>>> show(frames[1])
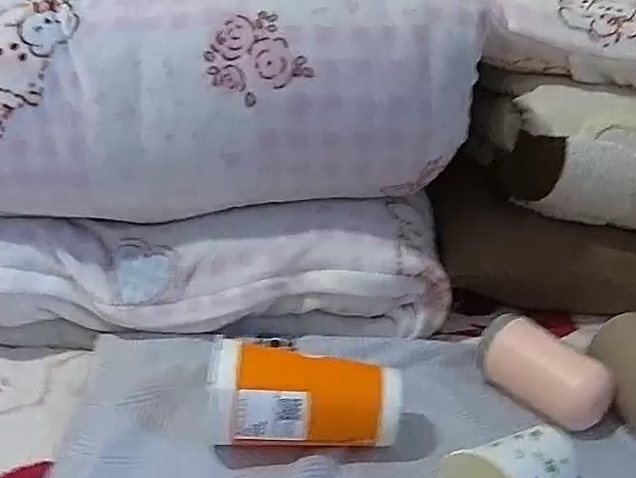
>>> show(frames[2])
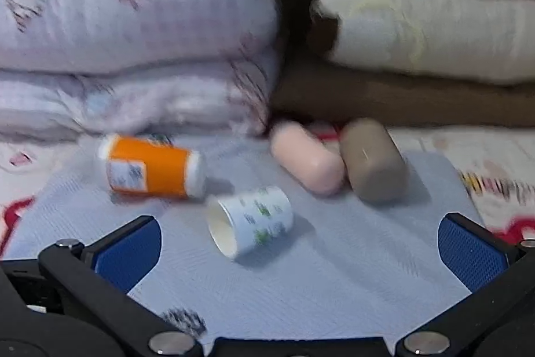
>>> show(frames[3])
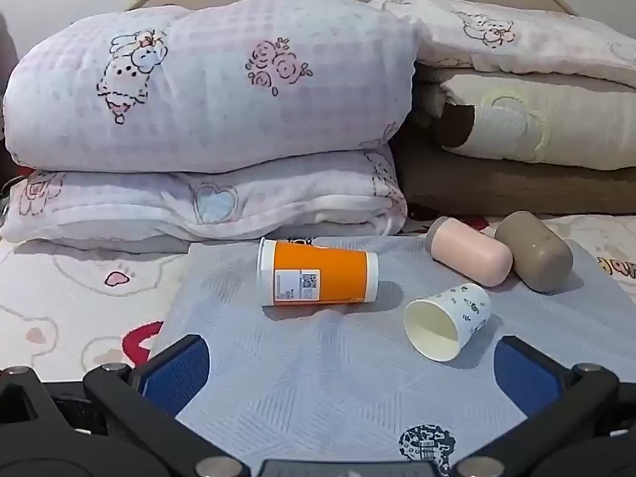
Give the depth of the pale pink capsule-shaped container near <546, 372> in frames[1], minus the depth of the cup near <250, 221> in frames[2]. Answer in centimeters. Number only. 13.4
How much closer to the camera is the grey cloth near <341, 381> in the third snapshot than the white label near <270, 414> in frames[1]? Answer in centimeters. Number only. 7.6
